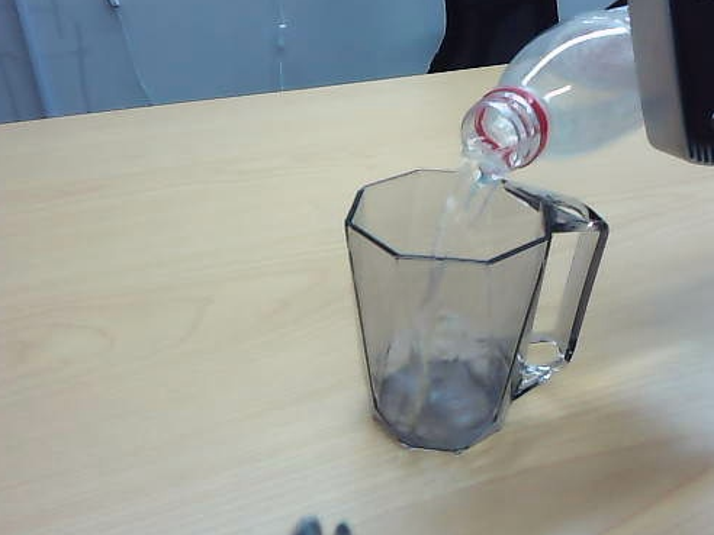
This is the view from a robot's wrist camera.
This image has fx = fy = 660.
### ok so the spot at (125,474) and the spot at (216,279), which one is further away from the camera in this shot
spot at (216,279)

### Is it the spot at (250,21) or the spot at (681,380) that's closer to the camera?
spot at (681,380)

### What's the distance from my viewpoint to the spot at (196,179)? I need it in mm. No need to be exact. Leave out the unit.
534

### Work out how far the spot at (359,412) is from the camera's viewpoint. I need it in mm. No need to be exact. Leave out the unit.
307

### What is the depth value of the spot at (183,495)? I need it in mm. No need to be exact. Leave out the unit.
270

